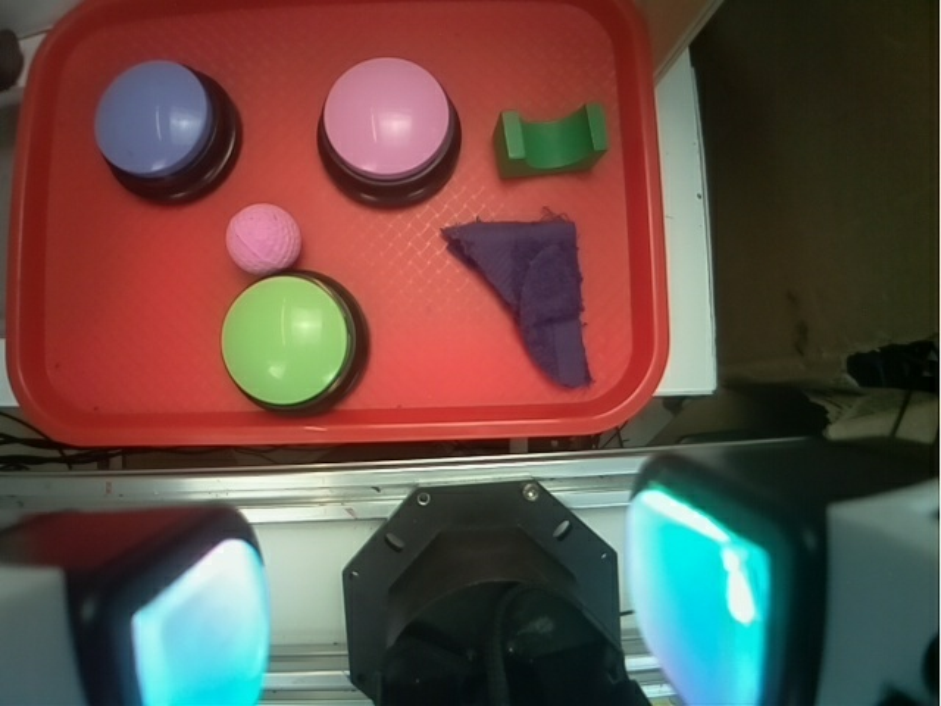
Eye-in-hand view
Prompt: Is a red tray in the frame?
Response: Yes.

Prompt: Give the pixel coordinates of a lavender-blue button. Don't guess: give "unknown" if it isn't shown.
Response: (155,119)

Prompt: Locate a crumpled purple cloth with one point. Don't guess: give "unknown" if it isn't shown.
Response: (537,291)

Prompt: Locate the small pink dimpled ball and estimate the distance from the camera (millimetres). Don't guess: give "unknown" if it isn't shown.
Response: (266,240), 256 millimetres

